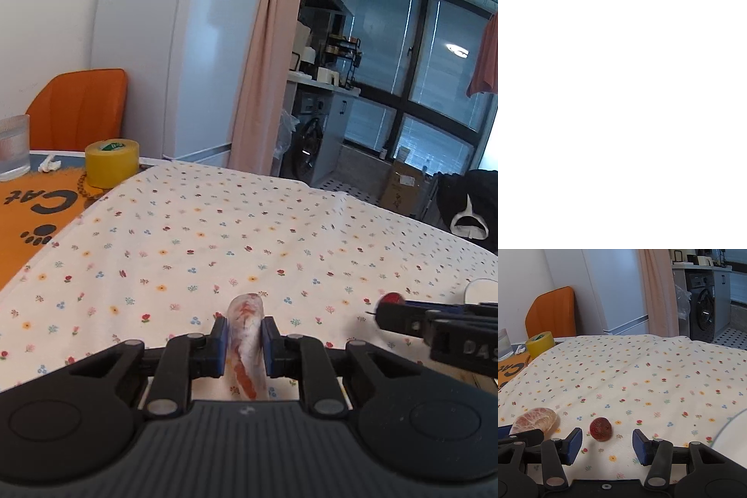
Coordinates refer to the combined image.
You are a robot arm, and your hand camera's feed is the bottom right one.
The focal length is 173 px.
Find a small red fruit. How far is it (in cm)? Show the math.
Location: (601, 429)
Edge pixels: (600, 417), (600, 441)
Size in the image = 441 - 417 = 24 px
Physical size ≈ 2.8 cm
Distance = focal length × physical size / size in the image = 173 × 2.8 / 24 = 20.2 cm
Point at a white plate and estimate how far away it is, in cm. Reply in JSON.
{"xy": [745, 437], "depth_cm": 12.2}
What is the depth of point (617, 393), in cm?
25.1
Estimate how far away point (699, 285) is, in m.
1.17
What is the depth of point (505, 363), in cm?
49.9
